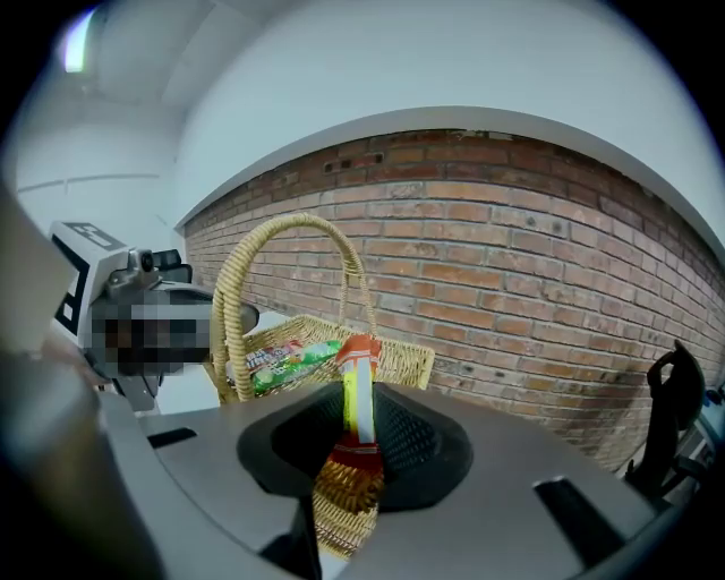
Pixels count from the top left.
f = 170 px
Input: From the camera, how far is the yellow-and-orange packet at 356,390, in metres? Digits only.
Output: 0.106
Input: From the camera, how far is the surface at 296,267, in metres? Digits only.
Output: 0.709
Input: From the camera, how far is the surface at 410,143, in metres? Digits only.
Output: 0.402
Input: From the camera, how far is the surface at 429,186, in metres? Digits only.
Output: 0.420
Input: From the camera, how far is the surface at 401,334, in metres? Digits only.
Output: 0.568
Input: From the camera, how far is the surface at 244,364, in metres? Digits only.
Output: 0.075
